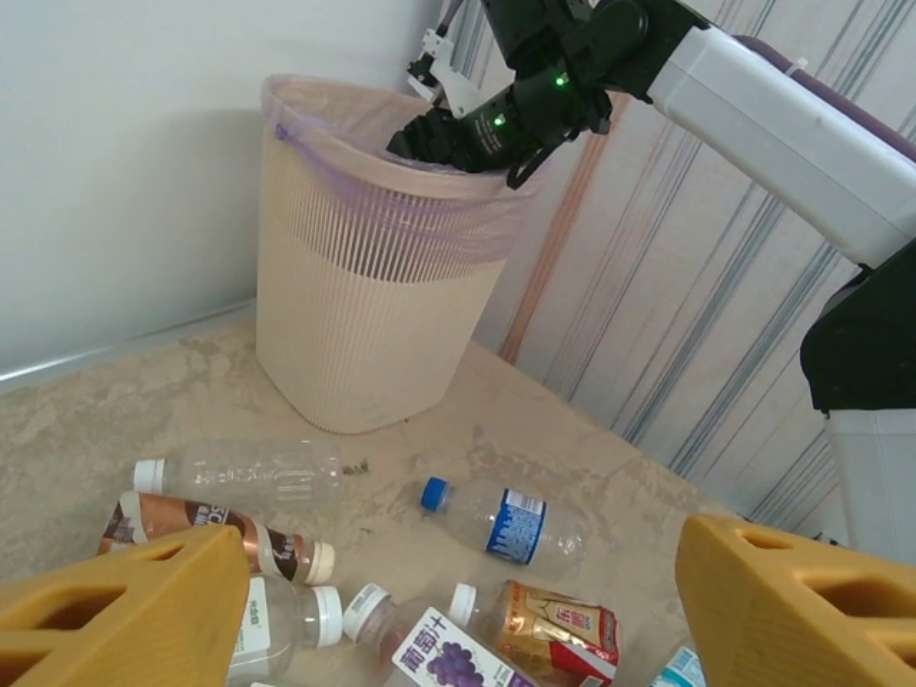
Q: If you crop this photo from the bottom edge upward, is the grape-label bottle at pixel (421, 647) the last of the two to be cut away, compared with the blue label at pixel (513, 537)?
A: no
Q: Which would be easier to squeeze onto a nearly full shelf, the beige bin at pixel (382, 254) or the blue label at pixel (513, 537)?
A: the blue label
